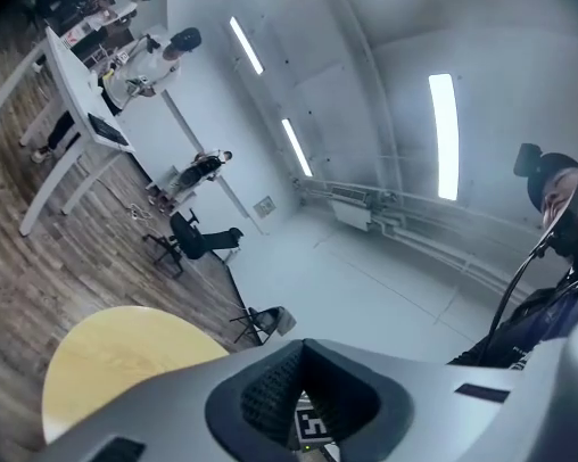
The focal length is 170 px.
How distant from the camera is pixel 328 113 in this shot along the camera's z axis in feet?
9.563

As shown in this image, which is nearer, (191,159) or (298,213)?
(191,159)

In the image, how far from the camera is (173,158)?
11.343ft

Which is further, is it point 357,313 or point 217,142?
point 217,142

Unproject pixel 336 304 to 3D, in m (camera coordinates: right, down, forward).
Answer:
(0.761, 1.193, 2.567)

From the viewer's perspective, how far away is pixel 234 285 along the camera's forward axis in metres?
4.150

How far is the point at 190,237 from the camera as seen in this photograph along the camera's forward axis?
2073 millimetres

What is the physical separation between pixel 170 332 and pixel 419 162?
3.133 meters

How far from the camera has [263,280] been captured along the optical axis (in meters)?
3.806

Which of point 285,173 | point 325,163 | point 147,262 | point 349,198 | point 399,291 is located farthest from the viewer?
point 285,173

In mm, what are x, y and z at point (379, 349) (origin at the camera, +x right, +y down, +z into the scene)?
(1166, 1545, 1747)

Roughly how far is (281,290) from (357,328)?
1.682 m

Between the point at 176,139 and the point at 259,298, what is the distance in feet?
13.008

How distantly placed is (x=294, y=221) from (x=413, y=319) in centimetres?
393.5

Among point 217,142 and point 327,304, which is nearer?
point 327,304

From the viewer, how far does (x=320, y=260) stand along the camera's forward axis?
3.486 metres

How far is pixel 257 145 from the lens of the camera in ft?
14.032

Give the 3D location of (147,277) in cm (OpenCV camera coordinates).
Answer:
(-146.7, 43.5, 148.0)

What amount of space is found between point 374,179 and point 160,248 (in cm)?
374.4

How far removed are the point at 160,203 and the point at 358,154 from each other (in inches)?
159.32

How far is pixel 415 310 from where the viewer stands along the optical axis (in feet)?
6.171

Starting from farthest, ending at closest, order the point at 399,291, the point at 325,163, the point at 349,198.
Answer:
the point at 325,163
the point at 349,198
the point at 399,291

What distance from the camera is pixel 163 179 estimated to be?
3.305 meters
